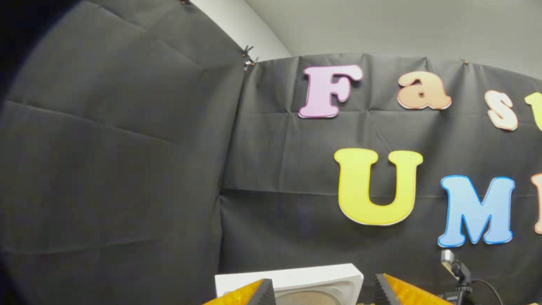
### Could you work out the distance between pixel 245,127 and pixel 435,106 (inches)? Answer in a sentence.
It's about 36.4 inches.

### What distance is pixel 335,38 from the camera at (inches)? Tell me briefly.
89.4 inches.

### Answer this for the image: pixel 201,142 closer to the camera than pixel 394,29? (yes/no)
yes

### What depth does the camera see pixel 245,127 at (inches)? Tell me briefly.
Maybe 44.8 inches.

